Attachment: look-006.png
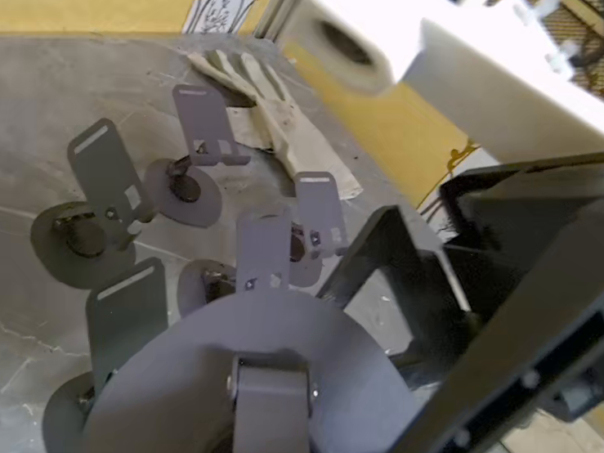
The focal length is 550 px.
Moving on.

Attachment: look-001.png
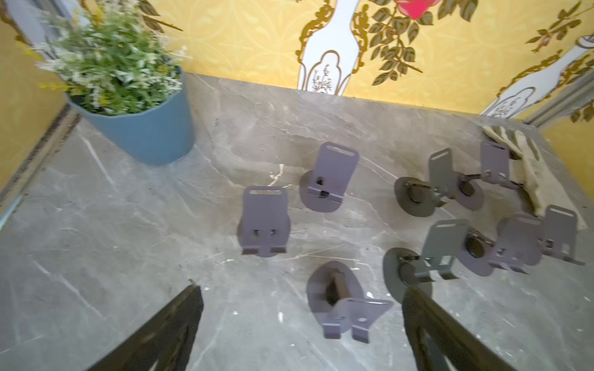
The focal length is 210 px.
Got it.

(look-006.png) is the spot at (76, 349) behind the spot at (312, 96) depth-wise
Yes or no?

No

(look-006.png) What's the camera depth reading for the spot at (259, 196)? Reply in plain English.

It's 607 mm away.

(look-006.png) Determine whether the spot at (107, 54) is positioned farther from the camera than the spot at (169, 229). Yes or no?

Yes

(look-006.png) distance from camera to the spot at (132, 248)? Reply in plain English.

468 mm, roughly.

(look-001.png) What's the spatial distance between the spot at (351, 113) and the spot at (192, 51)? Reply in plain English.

383 mm

